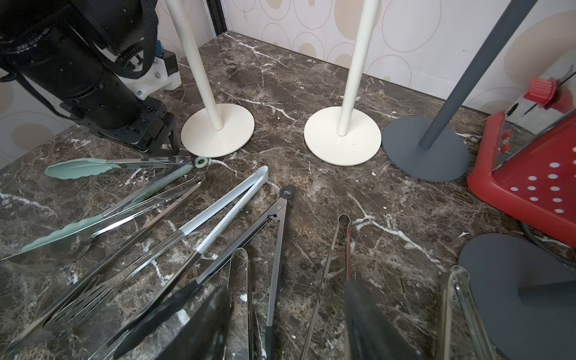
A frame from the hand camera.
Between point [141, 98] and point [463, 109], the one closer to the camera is point [141, 98].
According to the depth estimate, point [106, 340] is 23 cm from the camera.
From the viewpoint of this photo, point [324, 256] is 26 cm away.
